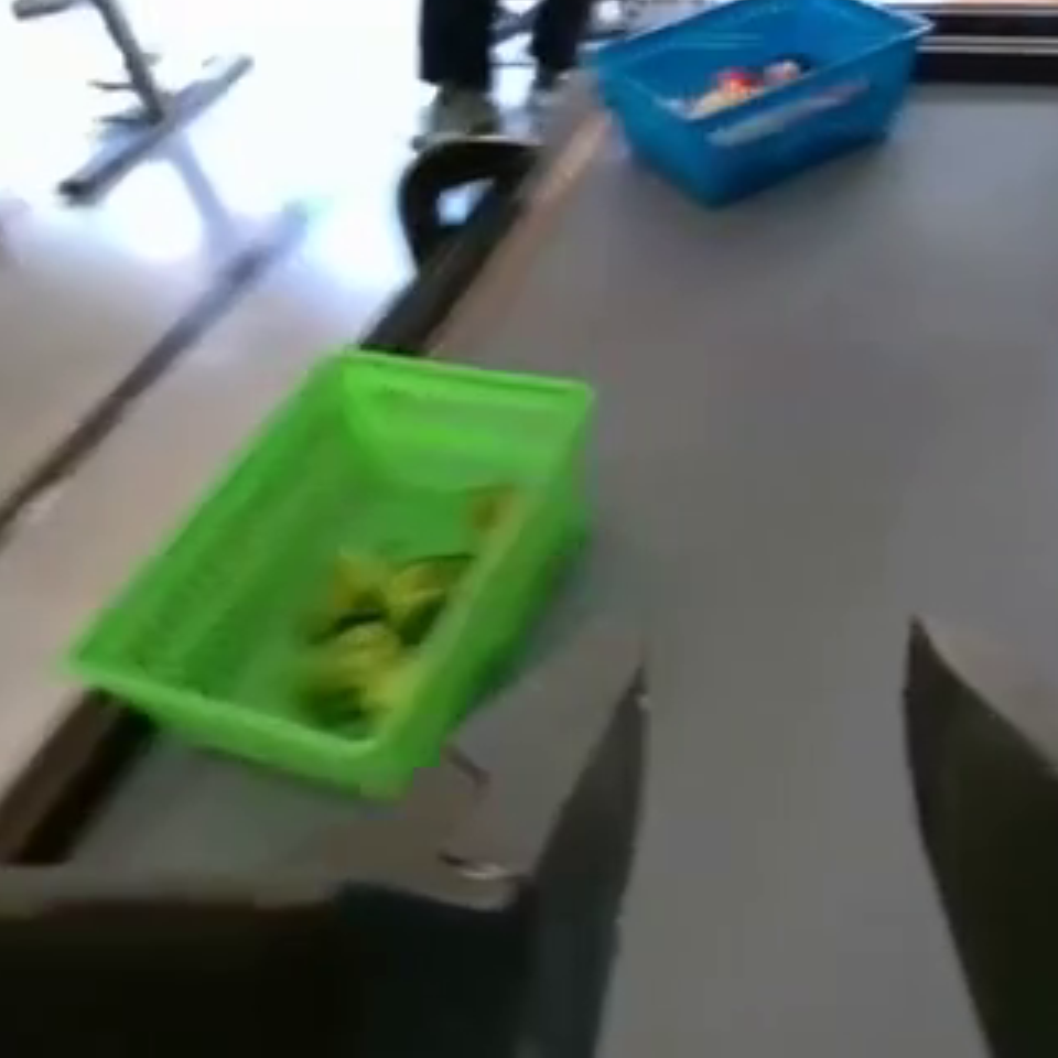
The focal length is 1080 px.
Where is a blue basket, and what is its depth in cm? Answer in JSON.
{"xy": [814, 117], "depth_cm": 55.7}
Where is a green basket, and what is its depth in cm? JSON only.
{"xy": [395, 428], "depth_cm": 41.6}
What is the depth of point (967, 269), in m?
0.497
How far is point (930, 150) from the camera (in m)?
0.578
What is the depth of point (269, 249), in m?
2.357
